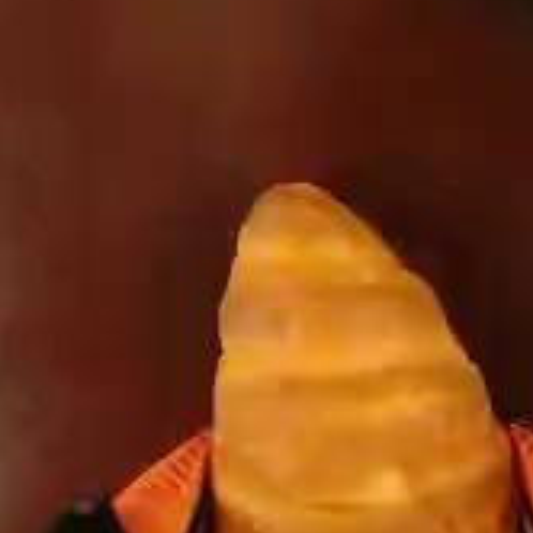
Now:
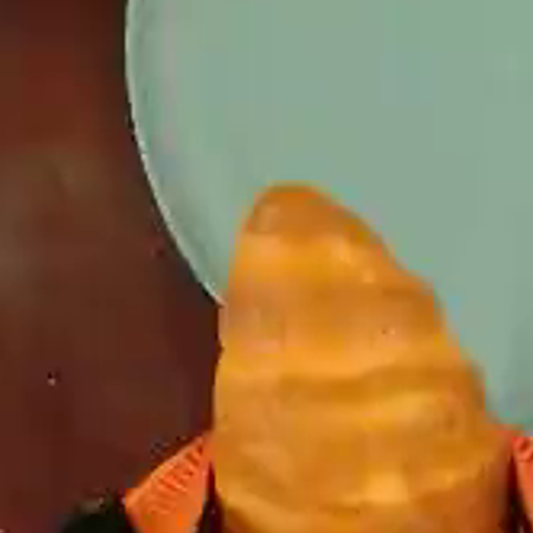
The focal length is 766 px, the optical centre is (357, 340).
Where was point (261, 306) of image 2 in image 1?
moved
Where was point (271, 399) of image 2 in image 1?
moved
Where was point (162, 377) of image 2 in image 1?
out of view
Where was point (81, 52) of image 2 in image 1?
out of view
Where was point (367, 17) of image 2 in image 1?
out of view
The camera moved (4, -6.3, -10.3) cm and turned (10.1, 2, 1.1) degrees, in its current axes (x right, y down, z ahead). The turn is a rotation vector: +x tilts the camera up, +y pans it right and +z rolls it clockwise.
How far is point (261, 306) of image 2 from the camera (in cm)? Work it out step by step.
In image 1: it moved, so can't triangulate
Depth by eye ≈ 15.1 cm
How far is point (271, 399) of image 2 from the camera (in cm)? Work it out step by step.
In image 1: it moved, so can't triangulate
Depth by eye ≈ 15.0 cm
